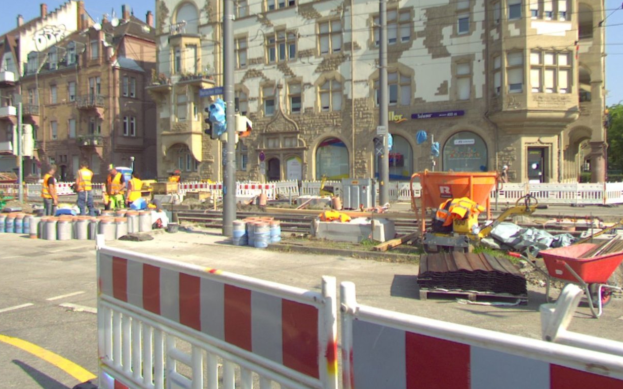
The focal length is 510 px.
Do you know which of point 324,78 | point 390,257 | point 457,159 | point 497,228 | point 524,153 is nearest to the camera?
point 497,228

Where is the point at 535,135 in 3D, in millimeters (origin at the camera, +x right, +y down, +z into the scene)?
(11661, -3027, 26706)

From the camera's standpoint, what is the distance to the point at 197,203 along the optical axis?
975 inches

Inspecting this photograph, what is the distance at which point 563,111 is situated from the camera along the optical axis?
85.6 feet

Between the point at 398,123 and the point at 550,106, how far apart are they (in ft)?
26.3

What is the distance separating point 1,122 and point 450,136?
47.0 m

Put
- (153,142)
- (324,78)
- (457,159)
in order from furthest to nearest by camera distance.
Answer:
(153,142) > (324,78) > (457,159)

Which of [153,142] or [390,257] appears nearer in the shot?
[390,257]

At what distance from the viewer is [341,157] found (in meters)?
33.0

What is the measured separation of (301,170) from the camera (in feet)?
111

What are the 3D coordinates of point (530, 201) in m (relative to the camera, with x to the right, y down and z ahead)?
(3.46, 0.10, 8.14)

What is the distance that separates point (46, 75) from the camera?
161ft

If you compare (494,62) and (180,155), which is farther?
(180,155)

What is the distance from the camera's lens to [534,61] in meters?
26.0

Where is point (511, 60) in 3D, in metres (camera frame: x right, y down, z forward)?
(10.32, -6.73, 26.22)

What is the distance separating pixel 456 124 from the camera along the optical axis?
1121 inches

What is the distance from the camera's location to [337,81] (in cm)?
3227

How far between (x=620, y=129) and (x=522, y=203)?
177 ft

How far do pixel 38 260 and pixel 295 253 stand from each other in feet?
16.6

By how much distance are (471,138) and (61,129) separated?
1506 inches

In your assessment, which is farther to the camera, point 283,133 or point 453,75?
point 283,133

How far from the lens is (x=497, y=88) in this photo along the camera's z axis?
27106 millimetres

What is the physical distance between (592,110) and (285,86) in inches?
740
